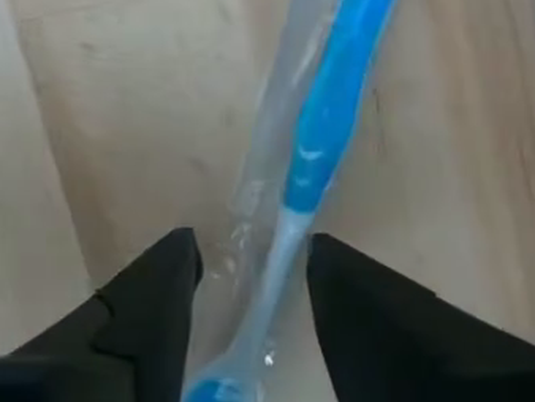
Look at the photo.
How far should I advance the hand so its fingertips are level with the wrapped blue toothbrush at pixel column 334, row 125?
~2.3 cm
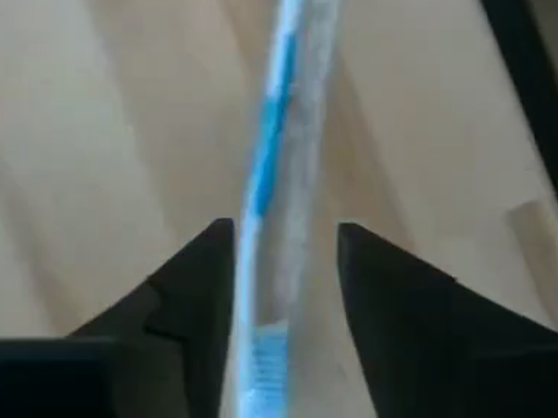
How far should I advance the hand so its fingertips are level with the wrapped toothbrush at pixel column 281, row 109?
~10.3 cm
